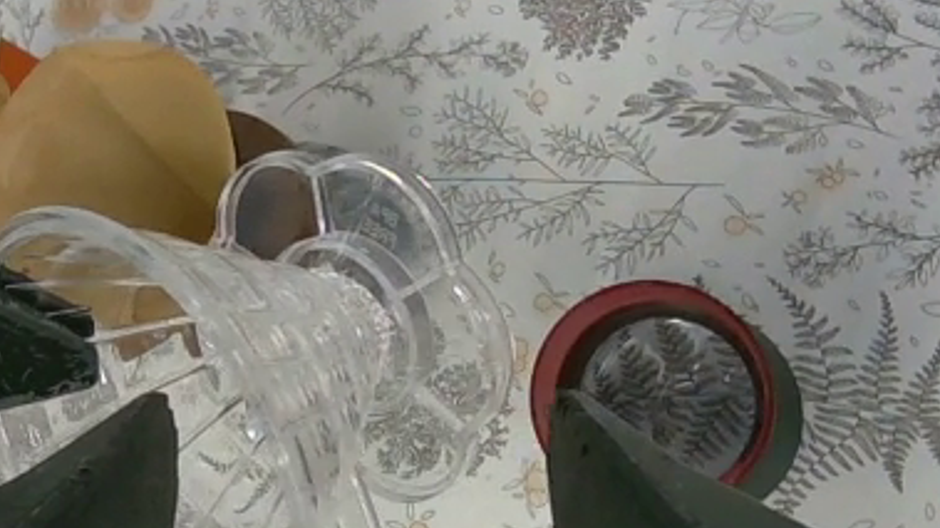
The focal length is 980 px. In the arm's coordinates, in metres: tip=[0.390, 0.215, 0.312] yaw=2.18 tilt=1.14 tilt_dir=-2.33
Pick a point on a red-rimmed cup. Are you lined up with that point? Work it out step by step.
Red-rimmed cup: at (668, 387)
Going straight down, the gripper lands at: (644, 483)
Error right in the picture ≈ 0.013 m
Error up in the picture ≈ 0.040 m
Picture right, in the arm's axes = (cos(yaw), sin(yaw)) = (cos(2.18), sin(2.18)) = (-0.572, 0.820)
Picture up, in the arm's axes = (-sin(yaw), cos(yaw)) = (-0.820, -0.572)
Move = error right · picture right + error up · picture up = 0.013 · (-0.572, 0.820) + 0.040 · (-0.820, -0.572) = (-0.040, -0.012) m
New position = tip + move = (0.390, 0.215) + (-0.040, -0.012) = (0.350, 0.203) m
Length of the move = √((-0.040)² + (-0.012)²) = 0.042 m
Lined up (within 0.02 m)? 0.042 ≥ 0.02, so no
